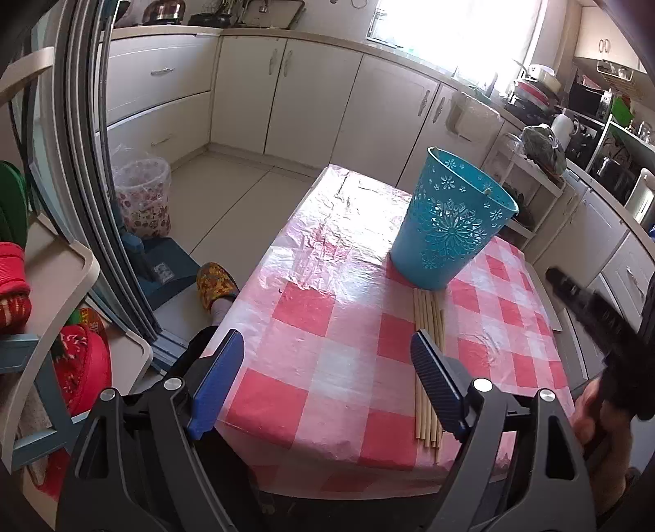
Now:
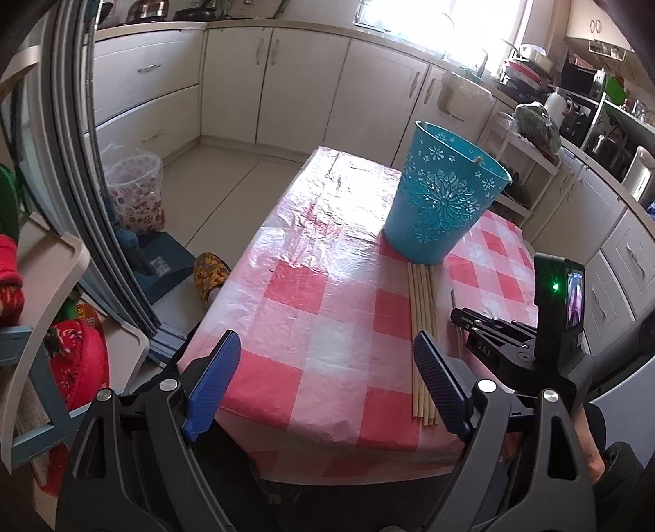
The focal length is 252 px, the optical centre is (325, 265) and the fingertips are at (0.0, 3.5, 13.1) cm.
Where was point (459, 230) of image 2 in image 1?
[465, 258]
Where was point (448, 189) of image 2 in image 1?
[457, 218]
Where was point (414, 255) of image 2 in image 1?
[419, 281]
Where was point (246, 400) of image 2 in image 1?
[252, 417]
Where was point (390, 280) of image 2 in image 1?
[395, 305]
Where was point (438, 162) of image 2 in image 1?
[448, 192]
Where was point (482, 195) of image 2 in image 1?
[489, 225]
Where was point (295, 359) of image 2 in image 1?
[301, 380]
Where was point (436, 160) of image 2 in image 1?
[446, 190]
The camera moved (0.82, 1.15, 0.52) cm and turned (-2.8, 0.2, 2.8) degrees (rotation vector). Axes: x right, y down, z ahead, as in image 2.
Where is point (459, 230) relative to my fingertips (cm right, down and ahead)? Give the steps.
In image 1: (465, 258)
Lens distortion: too large to triangulate
Depth ≈ 27.1 cm
Right of the camera ≈ 16.1 cm
Down from the camera ≈ -4.3 cm
Offset = (right, down, depth) - fingertips = (16.1, -4.3, 27.1) - (0.0, 3.5, 13.1) = (16.1, -7.8, 14.0) cm
Between the fingers? no
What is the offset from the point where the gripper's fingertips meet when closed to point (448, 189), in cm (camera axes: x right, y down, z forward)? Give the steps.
In image 1: (457, 218)
Lens distortion: too large to triangulate
Depth ≈ 23.3 cm
Right of the camera ≈ 12.9 cm
Down from the camera ≈ -8.0 cm
Offset = (right, down, depth) - fingertips = (12.9, -8.0, 23.3) - (0.0, 3.5, 13.1) = (12.9, -11.5, 10.2) cm
Between the fingers? no
